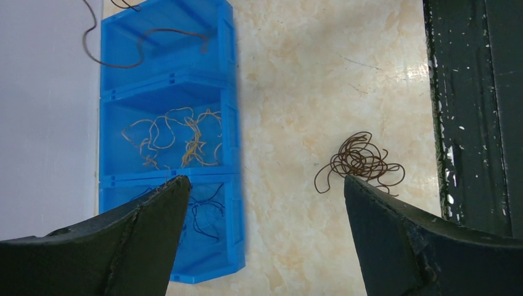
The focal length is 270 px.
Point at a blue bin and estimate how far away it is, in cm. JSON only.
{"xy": [200, 16], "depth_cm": 48.7}
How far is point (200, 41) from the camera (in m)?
0.54
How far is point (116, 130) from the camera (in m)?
0.49
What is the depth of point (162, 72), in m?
0.57
